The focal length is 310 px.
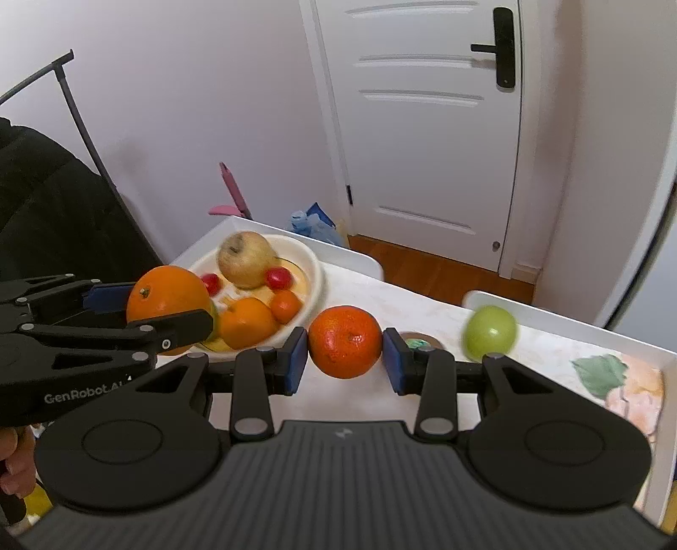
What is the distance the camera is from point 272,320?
320 millimetres

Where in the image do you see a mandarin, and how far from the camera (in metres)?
(345, 341), 0.133 metres

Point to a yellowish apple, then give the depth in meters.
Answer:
(246, 259), 0.370 meters

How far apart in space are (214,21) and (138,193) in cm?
59.1

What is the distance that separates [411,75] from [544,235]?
31.70 inches

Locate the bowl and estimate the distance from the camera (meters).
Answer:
[311, 271], 0.386 meters

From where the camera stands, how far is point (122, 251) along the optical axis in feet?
2.013

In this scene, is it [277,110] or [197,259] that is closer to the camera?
[197,259]

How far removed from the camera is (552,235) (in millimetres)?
1050

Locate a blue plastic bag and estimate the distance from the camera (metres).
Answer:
(311,224), 1.070 metres

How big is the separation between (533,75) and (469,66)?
0.221m

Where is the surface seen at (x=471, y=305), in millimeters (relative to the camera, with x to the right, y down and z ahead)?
(139, 49, 319)

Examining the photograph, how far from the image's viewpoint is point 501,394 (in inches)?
2.58

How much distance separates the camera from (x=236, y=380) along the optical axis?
0.077 meters

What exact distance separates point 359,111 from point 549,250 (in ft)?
3.119

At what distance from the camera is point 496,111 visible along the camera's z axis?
89.4 centimetres

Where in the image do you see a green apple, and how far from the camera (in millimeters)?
(490, 332), 260 millimeters

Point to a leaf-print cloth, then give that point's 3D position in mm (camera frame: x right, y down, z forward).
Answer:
[601,375], at (265, 118, 225)

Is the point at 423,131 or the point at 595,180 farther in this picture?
the point at 423,131

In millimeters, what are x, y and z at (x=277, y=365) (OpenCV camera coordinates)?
(-21, 34, 98)

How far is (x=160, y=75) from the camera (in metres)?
0.670

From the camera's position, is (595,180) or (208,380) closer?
(208,380)

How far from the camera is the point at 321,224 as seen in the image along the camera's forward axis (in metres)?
1.118
